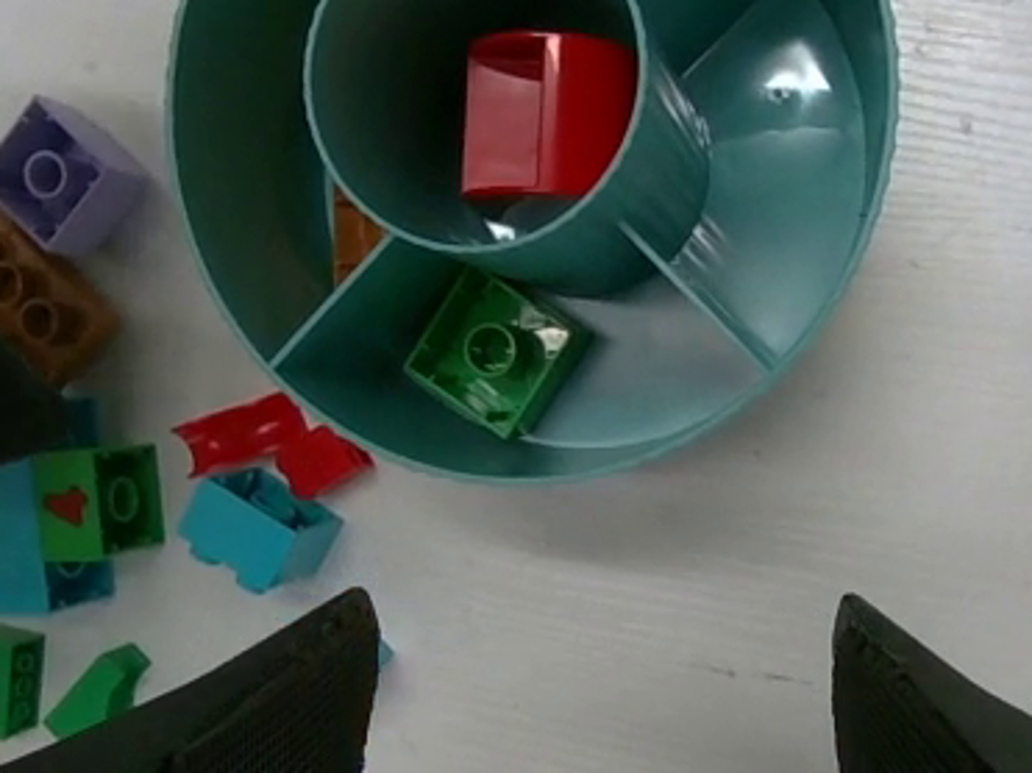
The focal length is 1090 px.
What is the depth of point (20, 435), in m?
0.278
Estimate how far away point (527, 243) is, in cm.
19.2
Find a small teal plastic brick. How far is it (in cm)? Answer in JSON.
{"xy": [246, 524], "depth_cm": 30.0}
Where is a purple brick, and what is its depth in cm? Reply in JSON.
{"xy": [62, 176], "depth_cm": 32.0}
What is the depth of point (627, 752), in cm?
32.2
